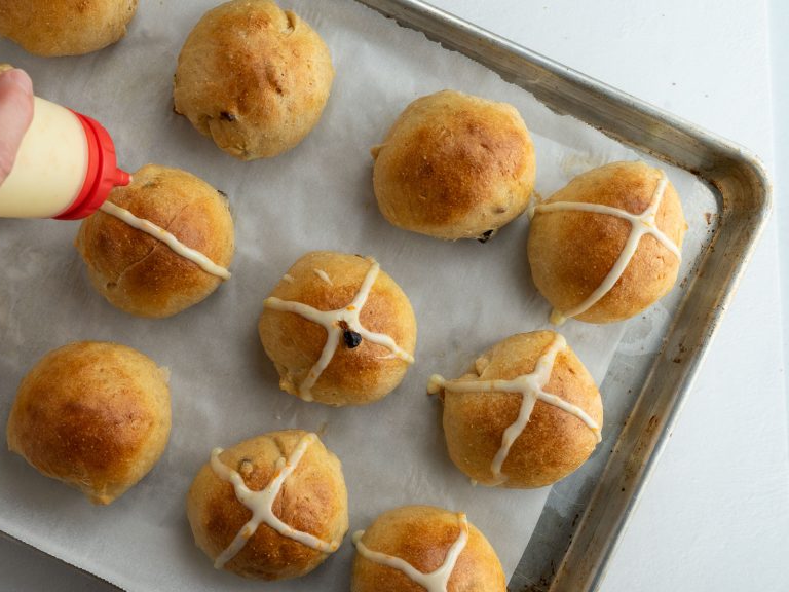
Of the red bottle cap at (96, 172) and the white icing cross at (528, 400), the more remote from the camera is the white icing cross.
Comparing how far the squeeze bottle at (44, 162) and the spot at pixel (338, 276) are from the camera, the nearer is the squeeze bottle at (44, 162).
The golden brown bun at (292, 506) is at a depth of 0.45 metres.
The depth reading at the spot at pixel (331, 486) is 0.46 metres.
